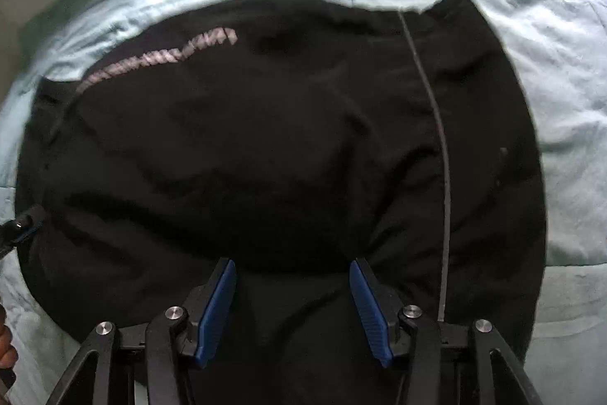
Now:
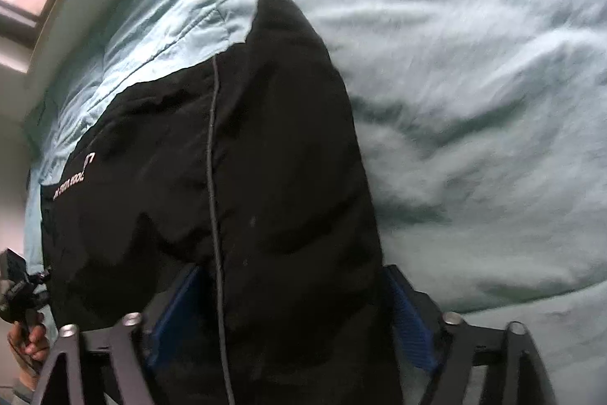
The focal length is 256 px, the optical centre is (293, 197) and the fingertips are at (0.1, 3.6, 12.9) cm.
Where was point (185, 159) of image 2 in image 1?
[394, 84]
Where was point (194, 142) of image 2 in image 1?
[403, 73]
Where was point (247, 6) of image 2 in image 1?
out of view
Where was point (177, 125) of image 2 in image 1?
[362, 49]
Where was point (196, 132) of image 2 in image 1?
[400, 65]
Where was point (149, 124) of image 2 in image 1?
[320, 34]
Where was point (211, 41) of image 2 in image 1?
out of view
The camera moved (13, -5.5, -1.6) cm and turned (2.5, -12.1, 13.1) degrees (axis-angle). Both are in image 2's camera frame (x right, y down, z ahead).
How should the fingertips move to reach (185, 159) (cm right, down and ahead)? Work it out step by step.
Same point in image 1: (394, 84)
Lens distortion: significant, but it mostly cancels in the depth
Corrected for the turn = (394, 84) rotated by (-2.5, 12.1, -13.1) degrees = (429, 59)
Parallax in x = 429 − 185 = 244 px
Pixels from centre = 429 − 293 = 136 px
Depth = (focal length × move right − pixels from centre × move ahead) ÷ parallax = (256 × 13 − 136 × (-1.6)) ÷ 244 = (3328 − (-217.6)) ÷ 244 = 3545.6 ÷ 244 = 14.5 cm
Right of the camera ≈ -6.6 cm
Down from the camera ≈ -2.3 cm
From the fingertips = (right, down, depth) − fingertips = (-6.6, -2.3, 14.5) − (0.1, 3.6, 12.9) = (-6.7, -5.9, 1.6) cm
Between the fingers? no
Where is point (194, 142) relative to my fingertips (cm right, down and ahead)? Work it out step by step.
Same point in image 1: (403, 73)
Lens distortion: too large to triangulate
Depth ≈ 13.9 cm
Right of the camera ≈ -5.8 cm
Down from the camera ≈ -3.2 cm
From the fingertips = (right, down, depth) − fingertips = (-5.8, -3.2, 13.9) − (0.1, 3.6, 12.9) = (-5.9, -6.8, 1.0) cm
Between the fingers? no
